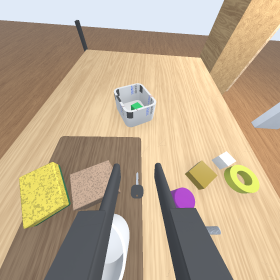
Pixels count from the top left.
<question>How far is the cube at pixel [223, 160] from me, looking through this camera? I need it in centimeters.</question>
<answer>about 24.3 cm</answer>
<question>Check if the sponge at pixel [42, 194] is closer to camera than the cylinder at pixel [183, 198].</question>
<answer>no</answer>
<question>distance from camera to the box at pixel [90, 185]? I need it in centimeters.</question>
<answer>about 18.1 cm</answer>
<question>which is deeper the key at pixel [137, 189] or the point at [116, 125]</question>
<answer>the point at [116, 125]</answer>
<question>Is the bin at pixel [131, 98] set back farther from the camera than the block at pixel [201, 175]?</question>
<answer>yes</answer>
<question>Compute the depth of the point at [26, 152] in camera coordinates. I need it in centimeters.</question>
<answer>about 26.3 cm</answer>
